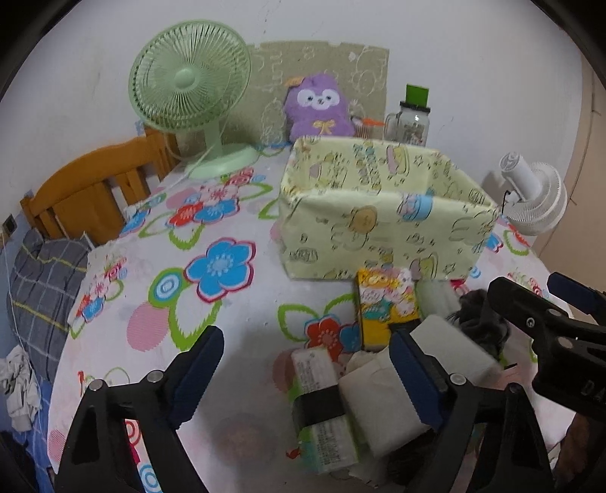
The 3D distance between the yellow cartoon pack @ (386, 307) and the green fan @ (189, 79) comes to 0.401 m.
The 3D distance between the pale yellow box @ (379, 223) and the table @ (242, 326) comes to 0.141 m.
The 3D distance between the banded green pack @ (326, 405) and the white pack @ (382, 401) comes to 0.032 m.
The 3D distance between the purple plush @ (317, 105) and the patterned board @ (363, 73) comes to 0.185 m.
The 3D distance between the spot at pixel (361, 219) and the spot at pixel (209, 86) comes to 0.328 m.
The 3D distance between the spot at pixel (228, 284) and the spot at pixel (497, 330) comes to 0.244 m.
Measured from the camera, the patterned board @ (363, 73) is 0.413 m away.
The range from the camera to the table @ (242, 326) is 0.193 m.
